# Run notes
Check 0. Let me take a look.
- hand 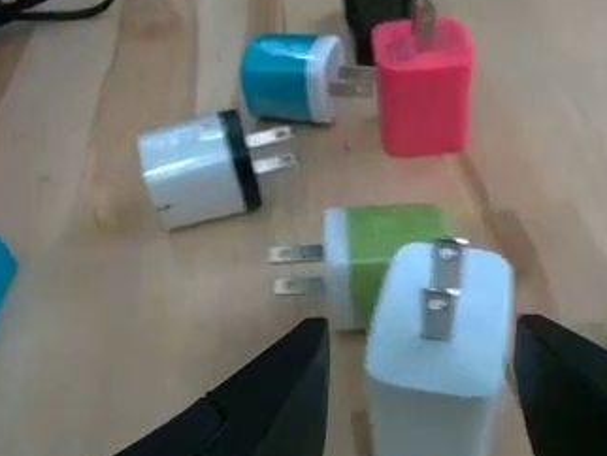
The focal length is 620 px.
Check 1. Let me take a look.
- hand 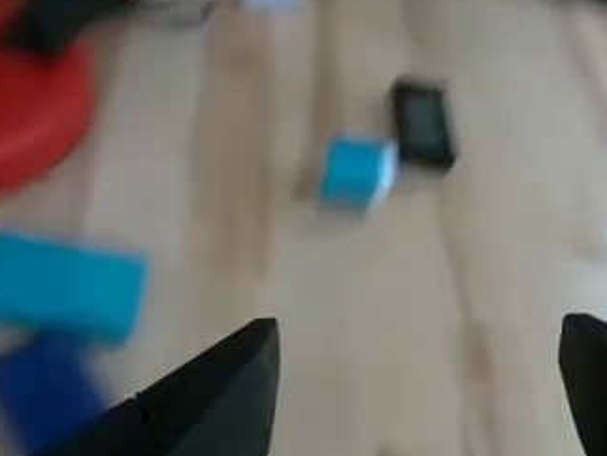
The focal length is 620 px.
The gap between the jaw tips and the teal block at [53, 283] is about 194 mm.
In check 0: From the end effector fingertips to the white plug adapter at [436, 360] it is 12 mm.
